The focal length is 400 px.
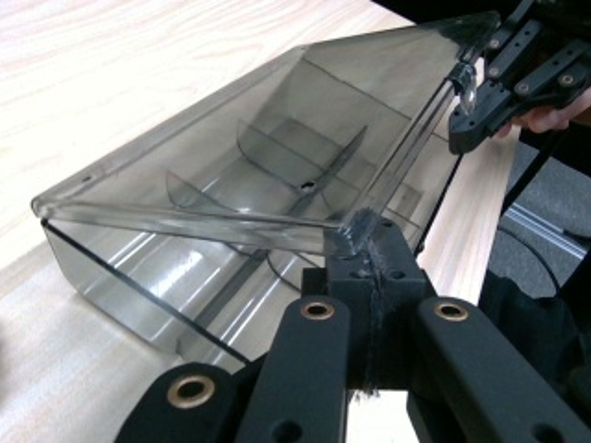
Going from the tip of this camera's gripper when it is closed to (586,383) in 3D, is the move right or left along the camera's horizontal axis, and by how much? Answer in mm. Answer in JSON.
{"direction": "right", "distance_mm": 22}

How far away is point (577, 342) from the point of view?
314 millimetres

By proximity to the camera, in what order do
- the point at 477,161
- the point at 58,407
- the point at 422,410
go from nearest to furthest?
1. the point at 422,410
2. the point at 58,407
3. the point at 477,161

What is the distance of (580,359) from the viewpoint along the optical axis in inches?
11.83

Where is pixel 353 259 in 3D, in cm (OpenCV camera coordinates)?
(1.3, 0.8, 8.7)

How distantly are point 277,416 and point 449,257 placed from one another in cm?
21.6

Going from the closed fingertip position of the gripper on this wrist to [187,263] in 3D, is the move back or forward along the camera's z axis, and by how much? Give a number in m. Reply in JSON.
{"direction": "forward", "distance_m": 0.086}

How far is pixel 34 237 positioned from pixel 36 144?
0.063 m

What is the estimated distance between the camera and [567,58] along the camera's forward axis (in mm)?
209

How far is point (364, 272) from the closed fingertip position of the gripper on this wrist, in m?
0.031

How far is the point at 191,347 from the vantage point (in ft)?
0.487

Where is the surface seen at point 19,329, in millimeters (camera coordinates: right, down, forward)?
(-108, 43, 165)

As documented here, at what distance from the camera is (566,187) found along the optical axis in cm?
143.3

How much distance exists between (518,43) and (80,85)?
270 millimetres

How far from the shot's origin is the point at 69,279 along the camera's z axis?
175mm

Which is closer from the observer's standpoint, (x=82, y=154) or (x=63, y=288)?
(x=63, y=288)

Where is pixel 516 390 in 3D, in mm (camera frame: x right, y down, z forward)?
(29, 22, 51)

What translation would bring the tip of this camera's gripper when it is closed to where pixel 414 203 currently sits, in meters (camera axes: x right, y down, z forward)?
(0.061, -0.019, 0.148)

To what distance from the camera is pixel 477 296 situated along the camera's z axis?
0.745 ft

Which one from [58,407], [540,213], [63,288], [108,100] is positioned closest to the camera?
[58,407]

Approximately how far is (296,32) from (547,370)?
36.1 cm

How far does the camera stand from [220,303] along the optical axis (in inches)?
7.44

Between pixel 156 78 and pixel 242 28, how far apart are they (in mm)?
116

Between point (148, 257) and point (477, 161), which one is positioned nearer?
point (148, 257)

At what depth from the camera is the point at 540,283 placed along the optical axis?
1.118 metres

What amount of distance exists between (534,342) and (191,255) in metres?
0.271

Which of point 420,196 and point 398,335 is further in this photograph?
point 420,196
